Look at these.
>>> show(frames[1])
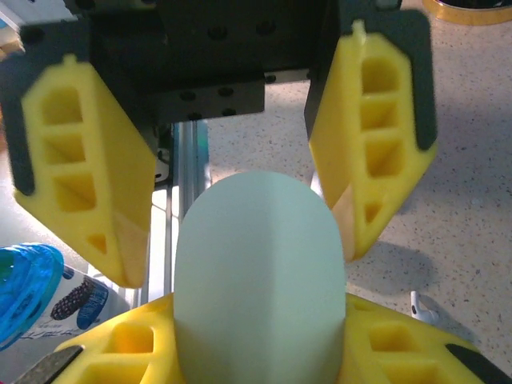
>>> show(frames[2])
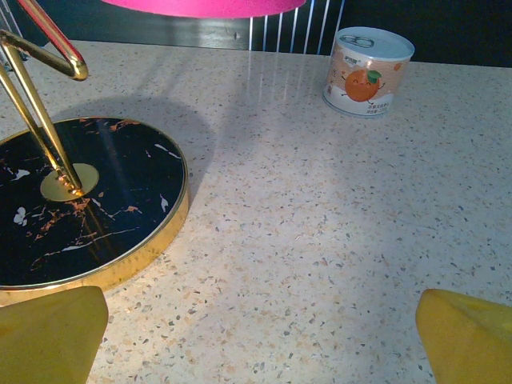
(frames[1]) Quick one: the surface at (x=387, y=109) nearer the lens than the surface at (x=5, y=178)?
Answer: yep
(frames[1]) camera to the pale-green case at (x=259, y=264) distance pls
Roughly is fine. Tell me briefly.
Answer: Its depth is about 7 centimeters.
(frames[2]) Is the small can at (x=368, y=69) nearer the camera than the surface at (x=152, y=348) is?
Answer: nope
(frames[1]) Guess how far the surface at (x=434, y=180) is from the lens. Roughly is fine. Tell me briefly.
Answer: Depth: 33 centimeters.
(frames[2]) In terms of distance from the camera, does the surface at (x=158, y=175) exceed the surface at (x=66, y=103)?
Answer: nope
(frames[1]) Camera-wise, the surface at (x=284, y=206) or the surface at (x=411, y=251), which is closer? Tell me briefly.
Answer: Going with the surface at (x=284, y=206).
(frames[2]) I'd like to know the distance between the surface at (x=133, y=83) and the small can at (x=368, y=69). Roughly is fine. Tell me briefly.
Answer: approx 25 centimeters
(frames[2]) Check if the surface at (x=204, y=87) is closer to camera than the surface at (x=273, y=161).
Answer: nope
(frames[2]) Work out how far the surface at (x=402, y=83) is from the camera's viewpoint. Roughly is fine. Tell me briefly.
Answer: I'd say 38 centimeters.
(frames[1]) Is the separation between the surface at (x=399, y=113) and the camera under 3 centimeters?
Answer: nope
